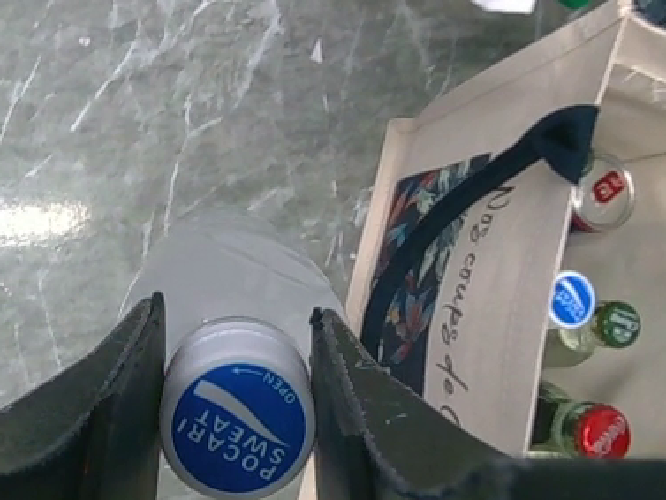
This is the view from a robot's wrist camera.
Work out whether the surface at (267, 295) or the Pocari bottle at (239, 428) is the more distant one. the surface at (267, 295)
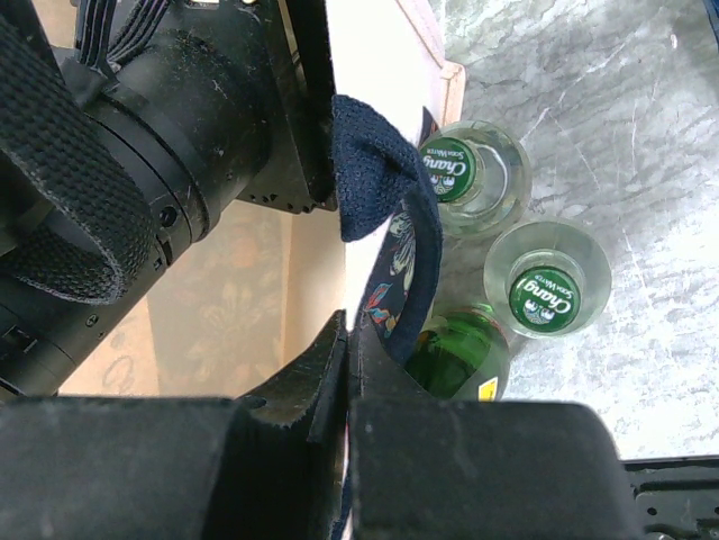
Work out whether the navy strap at (371, 169) or the surface at (47, 79) is the more distant one. the navy strap at (371, 169)
